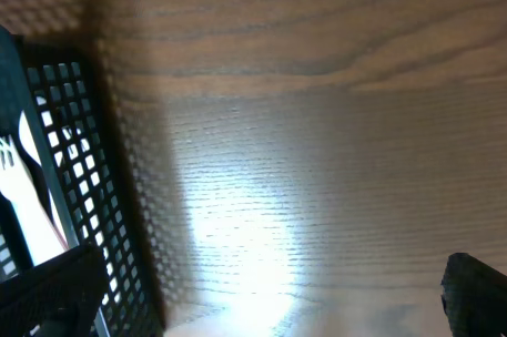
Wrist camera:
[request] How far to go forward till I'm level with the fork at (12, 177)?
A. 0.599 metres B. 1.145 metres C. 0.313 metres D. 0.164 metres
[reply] D.
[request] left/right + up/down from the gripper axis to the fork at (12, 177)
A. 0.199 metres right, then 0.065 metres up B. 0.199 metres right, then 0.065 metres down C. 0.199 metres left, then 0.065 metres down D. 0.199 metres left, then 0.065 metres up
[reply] C.
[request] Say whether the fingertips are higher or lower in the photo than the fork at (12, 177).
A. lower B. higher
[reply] A.
